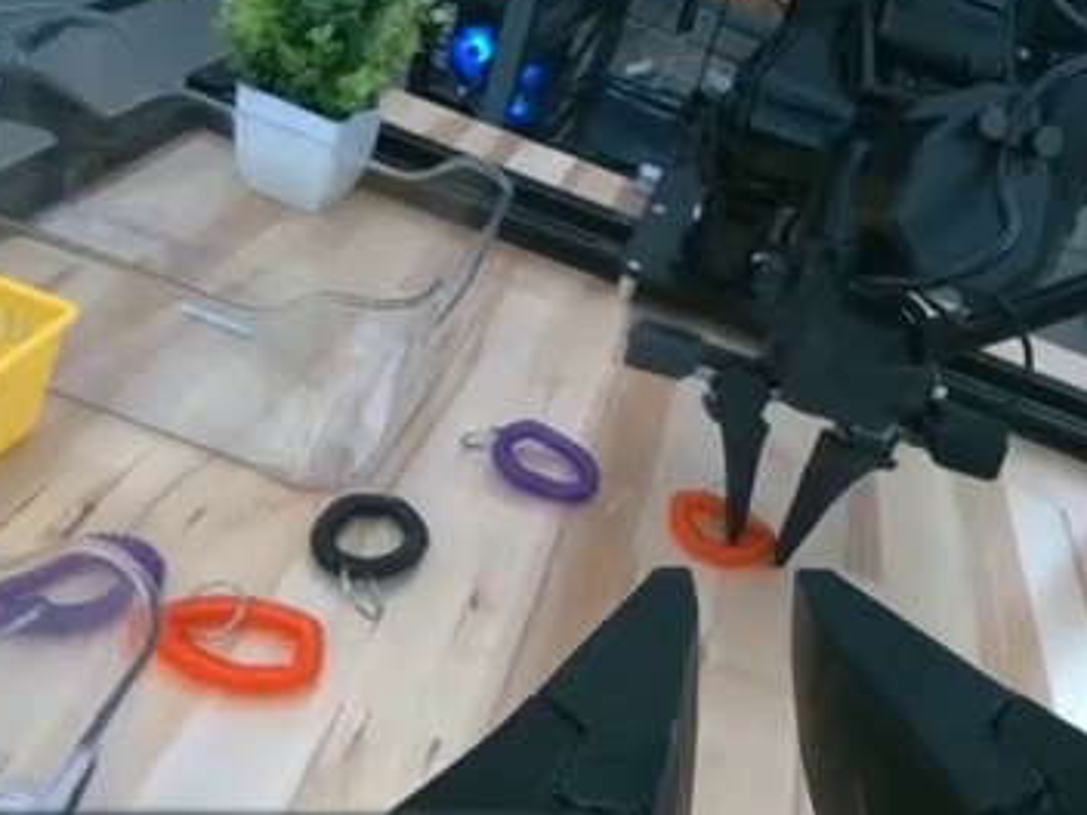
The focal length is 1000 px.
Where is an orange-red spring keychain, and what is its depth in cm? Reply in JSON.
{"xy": [696, 510], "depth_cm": 52.8}
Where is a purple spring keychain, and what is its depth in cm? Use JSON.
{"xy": [16, 609], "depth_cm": 35.7}
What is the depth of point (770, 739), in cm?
42.6
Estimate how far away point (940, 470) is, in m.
0.645
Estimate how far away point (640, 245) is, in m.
0.695
